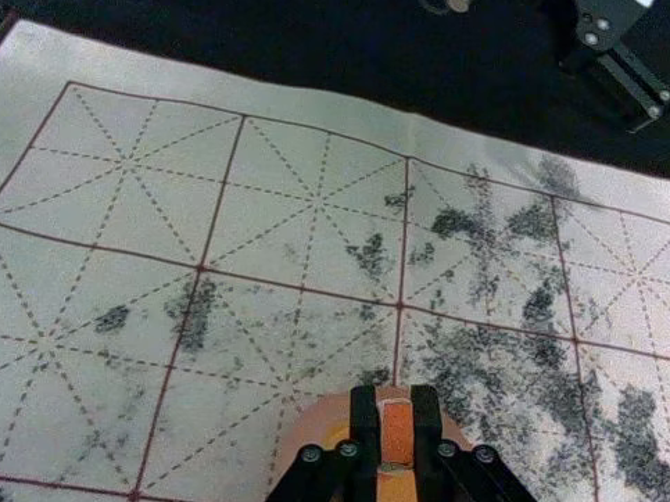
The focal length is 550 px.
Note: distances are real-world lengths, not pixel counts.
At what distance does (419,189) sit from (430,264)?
0.050 m

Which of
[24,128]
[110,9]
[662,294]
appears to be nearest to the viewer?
[24,128]

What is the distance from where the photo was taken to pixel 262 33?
1.185 ft

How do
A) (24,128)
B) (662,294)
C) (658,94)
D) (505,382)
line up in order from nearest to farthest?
(658,94) < (505,382) < (24,128) < (662,294)

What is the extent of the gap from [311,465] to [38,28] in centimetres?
31.6

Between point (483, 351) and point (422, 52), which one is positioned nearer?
point (483, 351)

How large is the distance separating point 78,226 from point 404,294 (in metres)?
0.161

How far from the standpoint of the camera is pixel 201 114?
315 mm

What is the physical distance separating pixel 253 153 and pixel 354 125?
0.221ft

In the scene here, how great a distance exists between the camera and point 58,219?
0.265 metres

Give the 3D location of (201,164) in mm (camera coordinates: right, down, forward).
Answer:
(-71, -47, 297)

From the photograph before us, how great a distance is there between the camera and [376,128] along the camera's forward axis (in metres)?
0.336

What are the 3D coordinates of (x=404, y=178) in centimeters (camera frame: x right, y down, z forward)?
(4.1, -4.3, 32.0)

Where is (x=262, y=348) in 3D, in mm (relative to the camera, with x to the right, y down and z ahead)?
(-32, 44, 251)

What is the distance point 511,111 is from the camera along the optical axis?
37.3cm

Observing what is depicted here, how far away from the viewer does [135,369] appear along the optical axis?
0.236 metres

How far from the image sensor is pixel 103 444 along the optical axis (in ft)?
0.721

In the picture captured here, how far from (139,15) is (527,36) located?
0.292 meters

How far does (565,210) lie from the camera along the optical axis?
13.22 inches

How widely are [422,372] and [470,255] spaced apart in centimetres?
7.7

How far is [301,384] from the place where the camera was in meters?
0.247

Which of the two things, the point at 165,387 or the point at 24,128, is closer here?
the point at 165,387

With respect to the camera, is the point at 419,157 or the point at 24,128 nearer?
the point at 24,128
